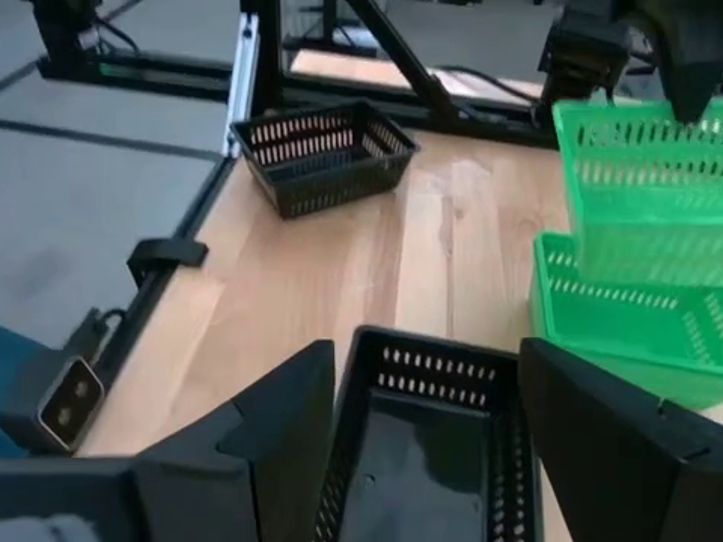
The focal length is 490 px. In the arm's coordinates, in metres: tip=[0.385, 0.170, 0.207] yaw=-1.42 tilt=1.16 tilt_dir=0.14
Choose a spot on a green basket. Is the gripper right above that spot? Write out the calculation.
Green basket: at (713, 202)
Where the gripper would land: below the image
Error right in the image ≈ 0.199 m
Error up in the image ≈ 0.182 m
Image right, in the arm's axes = (cos(yaw), sin(yaw)) = (cos(-1.42), sin(-1.42)) = (0.150, -0.989)
Image up, in the arm's axes = (-sin(yaw), cos(yaw)) = (0.989, 0.150)
Move = error right * image right + error up * image up = 0.199 * (0.150, -0.989) + 0.182 * (0.989, 0.150) = (0.210, -0.170) m
Target = tip + move = (0.385, 0.170) + (0.210, -0.170) = (0.595, 0.000) m
Distance to move = sqrt(0.210^2 + (-0.170)^2) = 0.270 m
Lined up (within 0.02 m)? 0.270 >= 0.02, so no
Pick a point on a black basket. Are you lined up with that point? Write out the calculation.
Black basket: at (327, 155)
Where the gripper would land: below the image
Error right in the image ≈ -0.059 m
Error up in the image ≈ 0.401 m
Image right, in the arm's axes = (cos(yaw), sin(yaw)) = (cos(-1.42), sin(-1.42)) = (0.150, -0.989)
Image up, in the arm's axes = (-sin(yaw), cos(yaw)) = (0.989, 0.150)
Move = error right * image right + error up * image up = -0.059 * (0.150, -0.989) + 0.401 * (0.989, 0.150) = (0.388, 0.119) m
Target = tip + move = (0.385, 0.170) + (0.388, 0.119) = (0.773, 0.289) m
Distance to move = sqrt(0.388^2 + 0.119^2) = 0.406 m
Lined up (within 0.02 m)? 0.406 >= 0.02, so no
